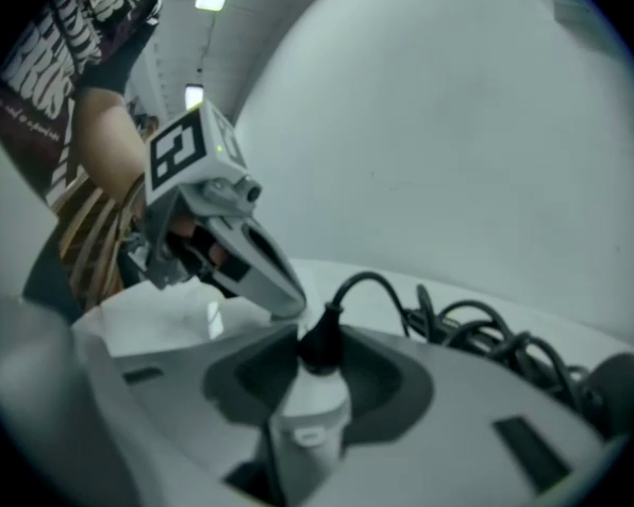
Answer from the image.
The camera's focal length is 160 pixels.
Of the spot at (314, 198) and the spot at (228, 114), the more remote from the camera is the spot at (228, 114).
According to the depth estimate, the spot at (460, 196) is 21.8 centimeters from the camera.
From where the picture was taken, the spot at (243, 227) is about 13.6 centimeters away.
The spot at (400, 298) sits 21.9 centimeters from the camera.
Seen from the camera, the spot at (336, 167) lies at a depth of 45.2 centimeters.
